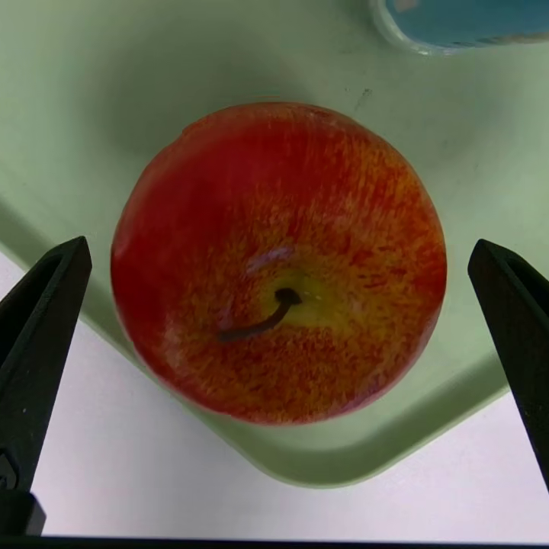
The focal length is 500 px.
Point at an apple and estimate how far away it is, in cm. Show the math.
Location: (280, 269)
Edge pixels: (123, 211), (436, 315)
Apparent span = √((436 − 123)² + (315 − 211)²) = 330 px
Physical span ≈ 7.1 cm
Depth = focal length × physical span ÷ apparent span = 500 × 7.1 ÷ 330 = 10.8 cm
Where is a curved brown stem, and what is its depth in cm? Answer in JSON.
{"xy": [287, 298], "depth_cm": 10.4}
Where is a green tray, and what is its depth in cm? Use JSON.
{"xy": [26, 96], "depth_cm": 15.2}
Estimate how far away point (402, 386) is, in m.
0.187
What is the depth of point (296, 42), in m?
0.143
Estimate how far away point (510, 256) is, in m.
0.107
